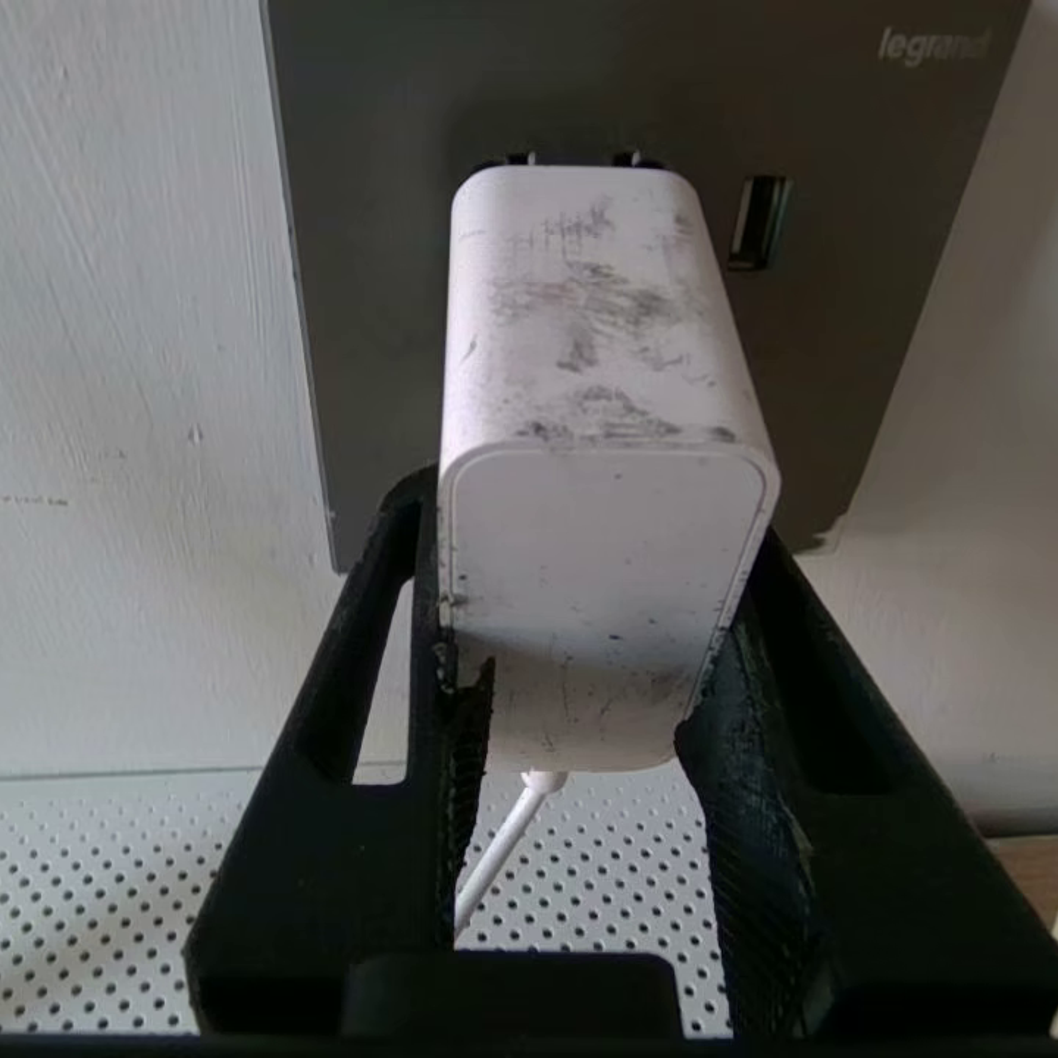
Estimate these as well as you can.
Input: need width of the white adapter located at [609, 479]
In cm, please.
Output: Best guess: 2.9 cm.
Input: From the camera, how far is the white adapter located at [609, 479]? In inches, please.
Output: It's about 3.3 in away.
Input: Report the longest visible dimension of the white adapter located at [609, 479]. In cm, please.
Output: Roughly 7.0 cm.
